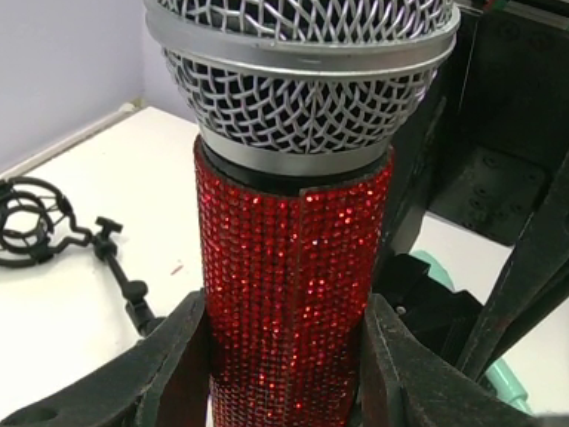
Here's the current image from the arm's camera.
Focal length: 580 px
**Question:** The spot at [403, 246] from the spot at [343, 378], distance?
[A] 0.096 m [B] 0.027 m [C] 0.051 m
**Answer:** A

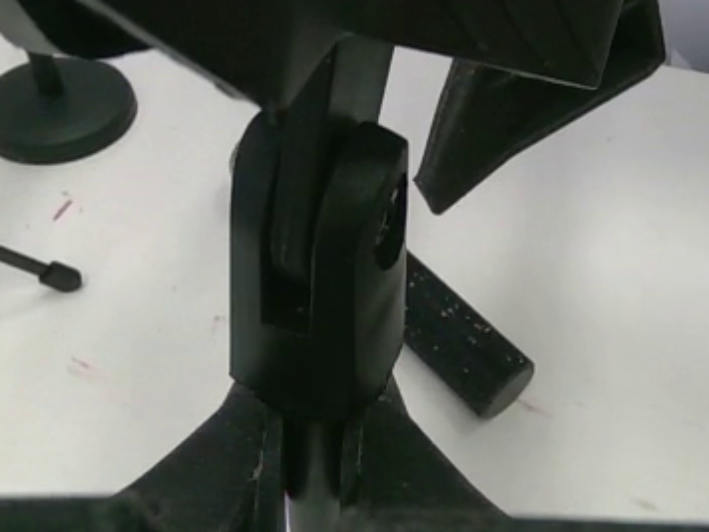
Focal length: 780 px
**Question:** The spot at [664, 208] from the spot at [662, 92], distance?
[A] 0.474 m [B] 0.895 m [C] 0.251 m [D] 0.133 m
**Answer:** D

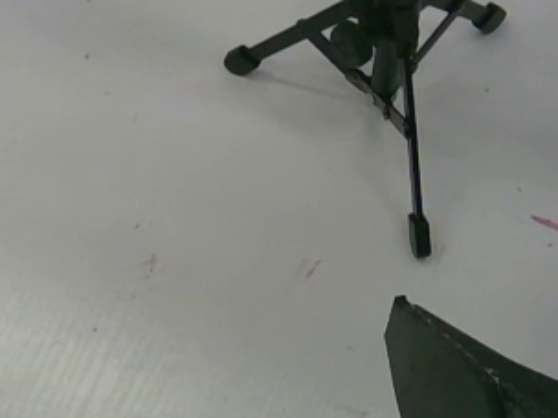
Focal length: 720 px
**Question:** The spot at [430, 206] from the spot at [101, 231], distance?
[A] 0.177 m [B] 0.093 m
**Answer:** A

